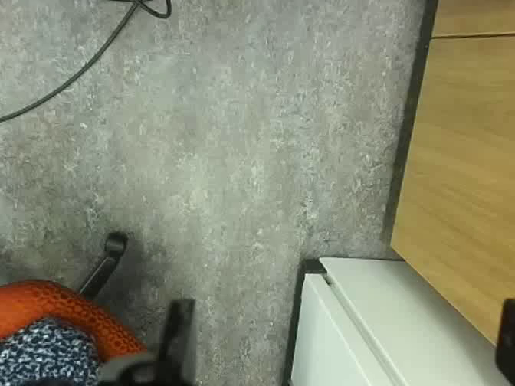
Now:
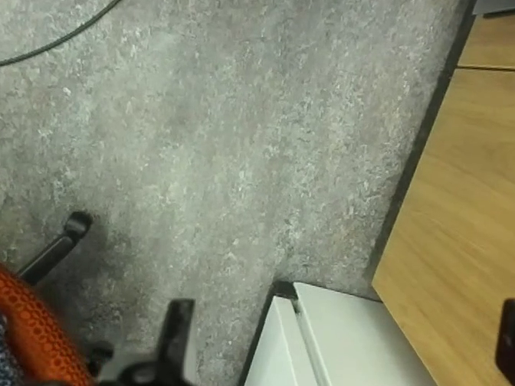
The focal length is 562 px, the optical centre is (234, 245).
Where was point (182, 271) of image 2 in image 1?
[216, 267]
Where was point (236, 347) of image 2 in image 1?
[277, 326]
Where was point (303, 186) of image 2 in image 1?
[311, 169]
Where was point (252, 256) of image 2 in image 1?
[277, 242]
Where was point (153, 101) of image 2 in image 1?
[163, 119]
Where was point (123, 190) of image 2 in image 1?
[150, 205]
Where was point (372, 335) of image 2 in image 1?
[401, 291]
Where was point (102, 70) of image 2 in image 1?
[111, 100]
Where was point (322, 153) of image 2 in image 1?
[323, 136]
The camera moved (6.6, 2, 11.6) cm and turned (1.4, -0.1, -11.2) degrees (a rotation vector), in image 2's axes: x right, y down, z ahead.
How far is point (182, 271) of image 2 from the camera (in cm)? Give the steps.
Same point in image 1: (216, 267)
Lens distortion: small
Without the rotation = (216, 267) rotated by (-1.4, 0.1, 11.2) degrees = (212, 277)
Shift in x = 212 - 182 = 30 px
Pixels from centre = 212 - 234 = -22 px
Depth = (focal length * move right - pixels from centre * move ahead) / shift = (562 * 6.6 - (-22) * 11.6) / 30 = (3709.2 - (-255.2)) / 30 = 3964.4 / 30 = 132.1 cm
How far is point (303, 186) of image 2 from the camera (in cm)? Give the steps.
Same point in image 1: (311, 169)
Lens distortion: small
Without the rotation = (311, 169) rotated by (-1.4, 0.1, 11.2) degrees = (324, 199)
Shift in x = 324 - 303 = 21 px
Pixels from centre = 324 - 234 = 90 px
Depth = (focal length * move right - pixels from centre * move ahead) / shift = (562 * 6.6 - 90 * 11.6) / 21 = (3709.2 - 1044) / 21 = 2665.2 / 21 = 126.9 cm
